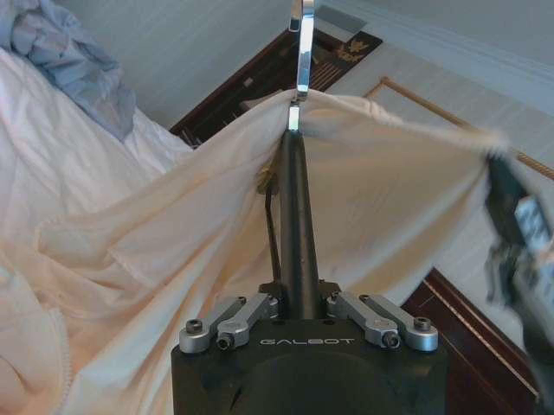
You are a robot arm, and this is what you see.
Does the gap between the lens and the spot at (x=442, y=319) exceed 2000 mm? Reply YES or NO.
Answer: NO
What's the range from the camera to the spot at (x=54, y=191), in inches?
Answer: ~19.0 in
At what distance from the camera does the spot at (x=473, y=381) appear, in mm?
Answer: ~1460 mm
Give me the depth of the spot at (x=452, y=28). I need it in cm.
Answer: ~244.9 cm
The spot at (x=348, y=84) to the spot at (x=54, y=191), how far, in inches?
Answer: ~105.0 in
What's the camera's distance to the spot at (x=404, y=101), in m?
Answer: ~2.427 m
